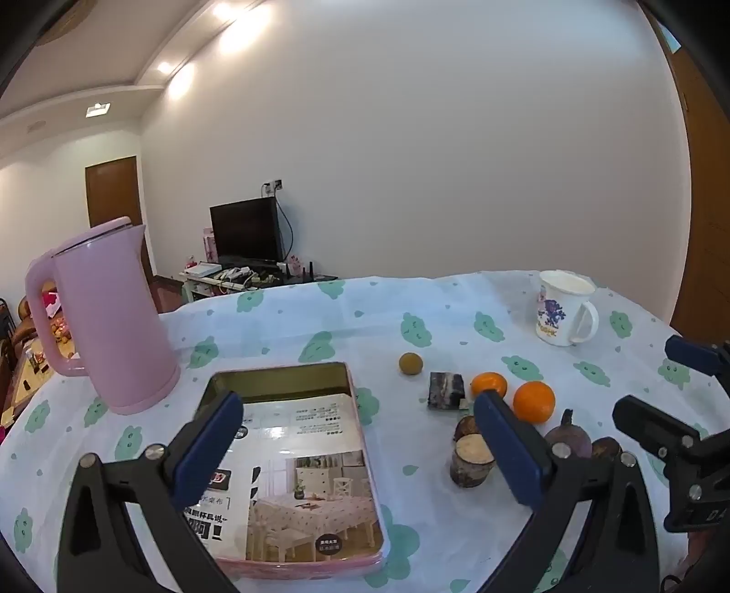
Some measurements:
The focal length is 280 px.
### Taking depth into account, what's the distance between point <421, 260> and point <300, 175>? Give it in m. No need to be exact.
0.9

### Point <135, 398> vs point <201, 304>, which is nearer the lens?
point <135, 398>

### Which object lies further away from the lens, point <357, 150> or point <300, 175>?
point <300, 175>

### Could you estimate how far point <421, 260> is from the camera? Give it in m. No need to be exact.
1.4

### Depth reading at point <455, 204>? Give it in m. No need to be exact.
1.2

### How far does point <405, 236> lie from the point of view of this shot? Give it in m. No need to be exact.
1.4

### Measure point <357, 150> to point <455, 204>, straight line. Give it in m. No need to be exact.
0.6

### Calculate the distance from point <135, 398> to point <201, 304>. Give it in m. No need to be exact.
0.2

